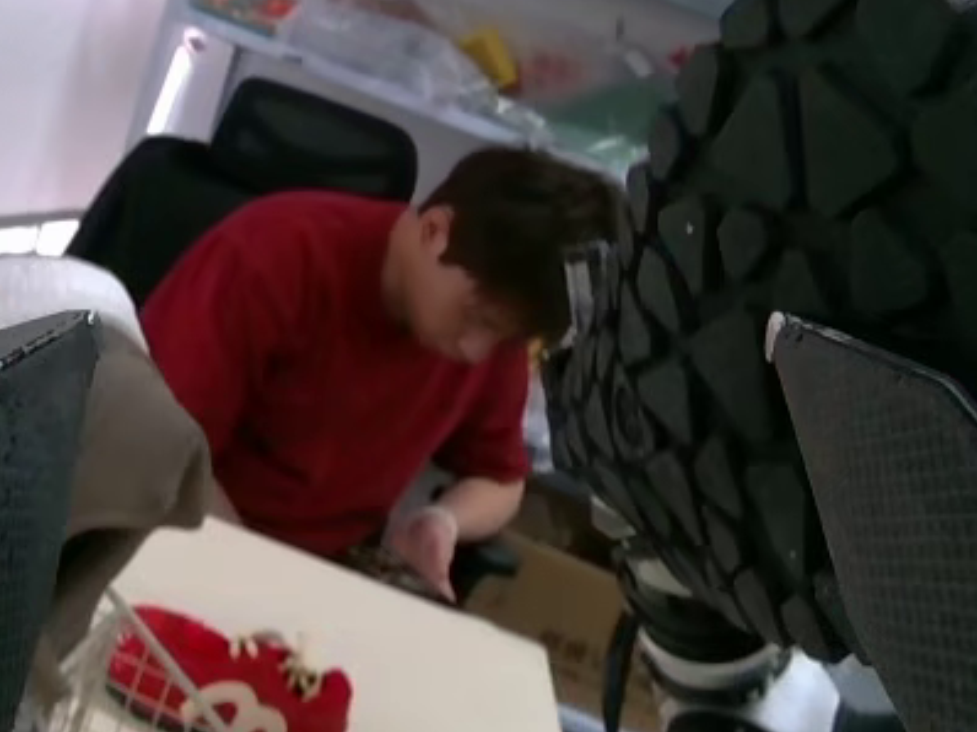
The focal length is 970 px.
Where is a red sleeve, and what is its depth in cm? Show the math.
Position in the image: (219, 318)
Edge pixels: (160, 286), (263, 373)
Apparent span = √((263 - 160)² + (373 - 286)²) = 135 px
Real span ≈ 14.5 cm
Distance from the camera = focal length × real span / apparent span = 970 × 14.5 / 135 = 104.2 cm
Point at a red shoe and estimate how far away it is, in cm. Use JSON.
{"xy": [283, 711], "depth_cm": 54.9}
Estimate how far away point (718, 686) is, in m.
0.389
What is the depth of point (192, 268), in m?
1.039
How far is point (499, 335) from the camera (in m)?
0.985
